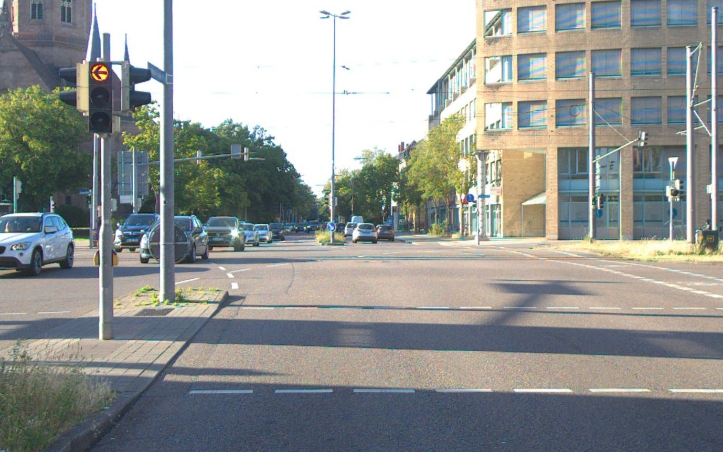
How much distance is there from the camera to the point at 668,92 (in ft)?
209

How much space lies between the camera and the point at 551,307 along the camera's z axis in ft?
44.6

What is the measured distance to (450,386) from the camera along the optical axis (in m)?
7.57

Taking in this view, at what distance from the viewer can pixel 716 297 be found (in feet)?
50.1

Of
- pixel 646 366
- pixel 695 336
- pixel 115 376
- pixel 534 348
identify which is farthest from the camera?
pixel 695 336

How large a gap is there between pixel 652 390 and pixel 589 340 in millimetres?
2755

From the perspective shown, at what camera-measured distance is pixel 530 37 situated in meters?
65.9

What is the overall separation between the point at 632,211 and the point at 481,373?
196ft

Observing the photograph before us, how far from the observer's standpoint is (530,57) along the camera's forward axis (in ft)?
217

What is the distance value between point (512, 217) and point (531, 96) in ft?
46.9

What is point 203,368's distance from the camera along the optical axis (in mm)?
8502

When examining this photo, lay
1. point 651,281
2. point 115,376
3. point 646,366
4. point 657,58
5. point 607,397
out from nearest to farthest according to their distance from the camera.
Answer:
point 607,397 < point 115,376 < point 646,366 < point 651,281 < point 657,58

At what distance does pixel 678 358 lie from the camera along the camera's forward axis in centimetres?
897

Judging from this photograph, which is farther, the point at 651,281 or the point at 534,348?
the point at 651,281

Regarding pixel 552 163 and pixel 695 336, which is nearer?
pixel 695 336

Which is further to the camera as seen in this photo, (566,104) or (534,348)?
(566,104)

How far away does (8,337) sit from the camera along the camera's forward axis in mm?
10756

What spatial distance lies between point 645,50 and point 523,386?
6144 centimetres

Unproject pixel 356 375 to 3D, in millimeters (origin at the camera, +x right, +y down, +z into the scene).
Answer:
(-47, 1345, 8051)

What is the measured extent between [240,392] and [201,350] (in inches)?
88.0

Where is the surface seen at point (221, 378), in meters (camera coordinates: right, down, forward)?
(-1.30, 1.35, 7.87)

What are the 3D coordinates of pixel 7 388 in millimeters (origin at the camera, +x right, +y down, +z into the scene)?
(-2480, 1084, 5935)

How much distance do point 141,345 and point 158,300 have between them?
454cm
